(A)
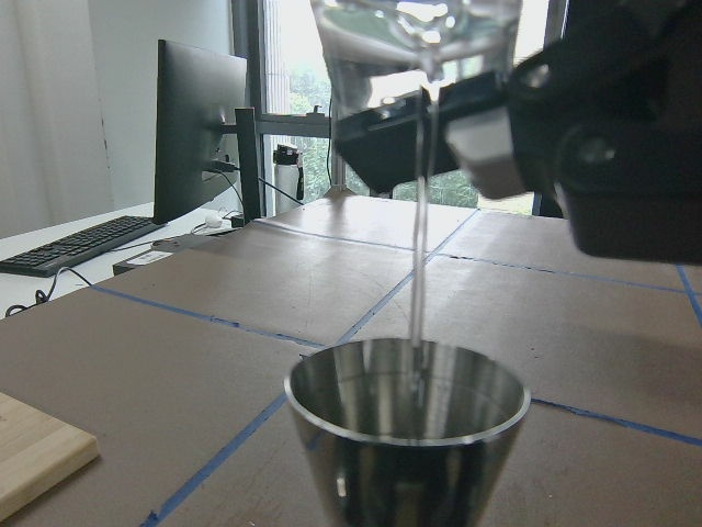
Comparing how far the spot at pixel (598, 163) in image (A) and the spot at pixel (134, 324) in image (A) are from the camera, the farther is the spot at pixel (134, 324) in image (A).
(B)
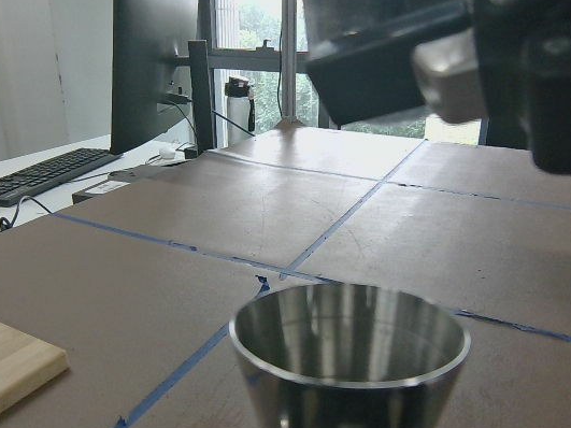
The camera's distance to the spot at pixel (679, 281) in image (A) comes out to 81.0 centimeters.
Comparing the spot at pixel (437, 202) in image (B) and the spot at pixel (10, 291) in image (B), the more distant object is the spot at pixel (437, 202) in image (B).
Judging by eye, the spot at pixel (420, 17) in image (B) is 10.8 centimeters from the camera.
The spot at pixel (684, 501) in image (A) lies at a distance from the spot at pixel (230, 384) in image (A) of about 39.4 centimeters.
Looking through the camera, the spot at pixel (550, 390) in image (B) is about 40.0 centimeters away.
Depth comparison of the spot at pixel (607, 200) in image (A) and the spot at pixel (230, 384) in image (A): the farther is the spot at pixel (230, 384) in image (A).
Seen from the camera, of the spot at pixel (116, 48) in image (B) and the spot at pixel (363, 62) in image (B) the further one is the spot at pixel (116, 48) in image (B).
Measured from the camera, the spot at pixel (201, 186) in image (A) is 108.7 centimeters away.
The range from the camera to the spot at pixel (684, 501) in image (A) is 37.2 centimeters.
